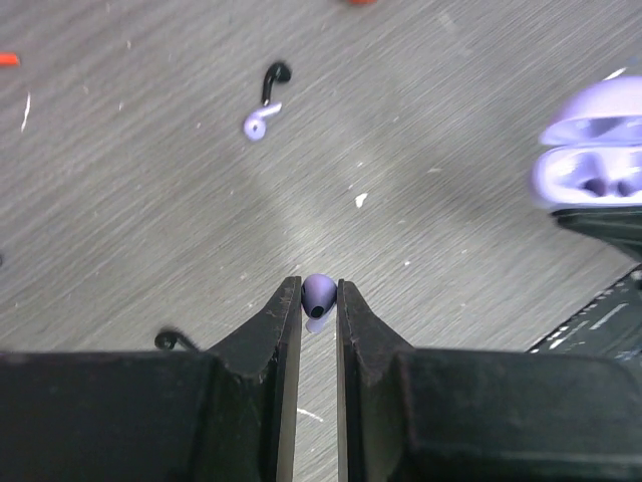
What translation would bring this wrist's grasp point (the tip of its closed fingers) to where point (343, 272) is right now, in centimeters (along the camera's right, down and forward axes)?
(2.0, 0.6, 15.7)

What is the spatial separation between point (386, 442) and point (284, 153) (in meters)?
0.262

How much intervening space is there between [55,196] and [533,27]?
0.383 meters

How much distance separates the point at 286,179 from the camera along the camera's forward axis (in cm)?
29.4

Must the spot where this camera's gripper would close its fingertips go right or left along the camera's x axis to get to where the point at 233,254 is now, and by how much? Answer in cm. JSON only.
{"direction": "left", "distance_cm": 6.3}

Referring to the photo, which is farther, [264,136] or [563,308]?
[563,308]

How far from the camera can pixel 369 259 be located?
309 mm

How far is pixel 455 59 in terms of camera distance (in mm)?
304

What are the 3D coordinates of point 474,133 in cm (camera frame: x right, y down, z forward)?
(12.2, -8.7, 31.2)

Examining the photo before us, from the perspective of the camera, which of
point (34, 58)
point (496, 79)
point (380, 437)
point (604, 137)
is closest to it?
point (380, 437)

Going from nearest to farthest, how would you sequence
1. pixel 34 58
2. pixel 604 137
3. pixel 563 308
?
pixel 604 137, pixel 34 58, pixel 563 308

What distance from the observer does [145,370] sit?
3.4 centimetres

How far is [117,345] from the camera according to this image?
0.939 ft

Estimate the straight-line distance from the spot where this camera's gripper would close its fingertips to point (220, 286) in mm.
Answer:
162

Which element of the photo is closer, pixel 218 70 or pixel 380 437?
pixel 380 437

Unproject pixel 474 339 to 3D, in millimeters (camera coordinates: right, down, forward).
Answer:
(129, 81, 328)

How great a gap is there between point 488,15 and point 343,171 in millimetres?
168

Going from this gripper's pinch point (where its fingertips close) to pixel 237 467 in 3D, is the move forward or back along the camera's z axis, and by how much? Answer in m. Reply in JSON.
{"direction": "back", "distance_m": 0.095}

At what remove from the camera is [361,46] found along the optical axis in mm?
293

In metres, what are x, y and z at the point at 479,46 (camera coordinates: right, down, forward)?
(0.125, -0.154, 0.306)

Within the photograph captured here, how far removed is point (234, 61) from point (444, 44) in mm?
161

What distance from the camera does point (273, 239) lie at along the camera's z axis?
0.971 ft

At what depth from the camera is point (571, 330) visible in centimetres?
34.0

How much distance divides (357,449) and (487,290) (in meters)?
0.291

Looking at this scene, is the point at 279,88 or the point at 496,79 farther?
the point at 496,79

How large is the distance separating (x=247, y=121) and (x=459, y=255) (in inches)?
7.69

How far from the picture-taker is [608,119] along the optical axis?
0.123m
